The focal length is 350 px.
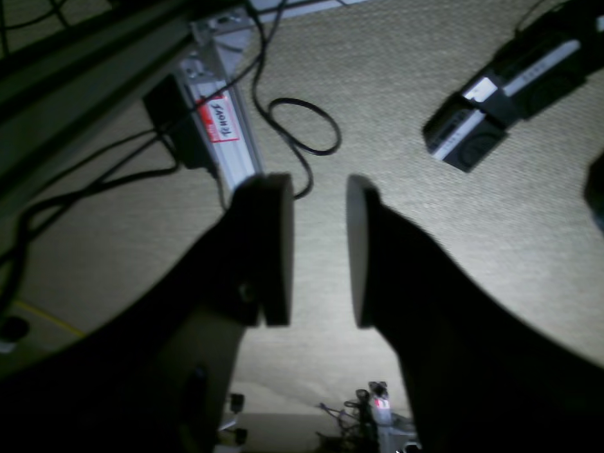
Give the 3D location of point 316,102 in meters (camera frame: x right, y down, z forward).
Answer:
(0.027, -0.219, 0.623)

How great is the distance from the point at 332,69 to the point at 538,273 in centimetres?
70.5

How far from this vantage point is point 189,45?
0.43 meters

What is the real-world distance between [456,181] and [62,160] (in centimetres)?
64.8

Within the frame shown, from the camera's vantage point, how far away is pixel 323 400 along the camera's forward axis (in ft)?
4.89

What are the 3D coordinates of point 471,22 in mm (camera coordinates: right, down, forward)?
(257, -308, 519)

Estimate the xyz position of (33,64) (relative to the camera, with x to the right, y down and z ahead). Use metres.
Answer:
(-0.197, -0.119, 0.267)

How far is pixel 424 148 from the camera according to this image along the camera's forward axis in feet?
2.16

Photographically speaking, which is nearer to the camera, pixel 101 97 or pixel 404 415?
pixel 101 97

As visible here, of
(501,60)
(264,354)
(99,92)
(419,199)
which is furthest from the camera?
(264,354)

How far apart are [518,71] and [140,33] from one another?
1.596 ft

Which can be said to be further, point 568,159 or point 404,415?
point 404,415

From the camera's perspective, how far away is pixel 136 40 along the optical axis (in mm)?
326

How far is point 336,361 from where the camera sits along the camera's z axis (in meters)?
1.26

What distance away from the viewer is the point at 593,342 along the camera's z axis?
3.347ft

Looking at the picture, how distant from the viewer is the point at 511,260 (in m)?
0.82

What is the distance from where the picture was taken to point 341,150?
68.1 cm

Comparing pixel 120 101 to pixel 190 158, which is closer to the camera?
pixel 120 101

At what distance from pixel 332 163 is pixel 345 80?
165 millimetres

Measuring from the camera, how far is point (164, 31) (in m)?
0.37

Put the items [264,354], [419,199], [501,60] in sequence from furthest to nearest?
[264,354]
[419,199]
[501,60]

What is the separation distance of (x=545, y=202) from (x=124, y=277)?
3.585 feet

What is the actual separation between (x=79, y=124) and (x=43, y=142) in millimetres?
27
